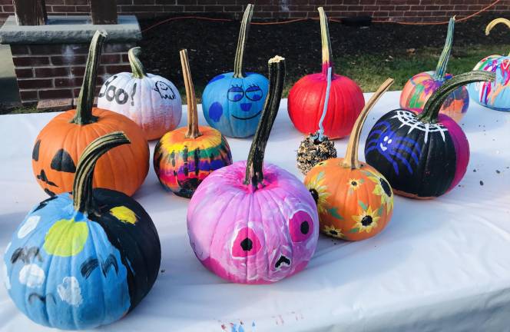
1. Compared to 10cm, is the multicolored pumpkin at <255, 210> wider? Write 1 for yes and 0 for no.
1
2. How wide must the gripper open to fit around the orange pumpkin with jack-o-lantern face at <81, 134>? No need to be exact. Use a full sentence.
Edge to edge, the orange pumpkin with jack-o-lantern face at <81, 134> spans 18cm.
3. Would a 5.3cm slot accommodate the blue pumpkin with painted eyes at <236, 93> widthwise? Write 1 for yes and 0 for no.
0
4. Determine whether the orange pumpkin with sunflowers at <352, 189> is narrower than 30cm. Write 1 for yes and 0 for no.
1
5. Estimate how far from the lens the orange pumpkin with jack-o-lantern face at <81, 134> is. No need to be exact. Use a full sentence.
The depth of the orange pumpkin with jack-o-lantern face at <81, 134> is 107cm.
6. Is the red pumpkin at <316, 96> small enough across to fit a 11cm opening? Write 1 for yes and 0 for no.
0
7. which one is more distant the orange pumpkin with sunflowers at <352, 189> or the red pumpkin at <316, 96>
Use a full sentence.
Measured from the camera, the farther of the orange pumpkin with sunflowers at <352, 189> and the red pumpkin at <316, 96> is the red pumpkin.
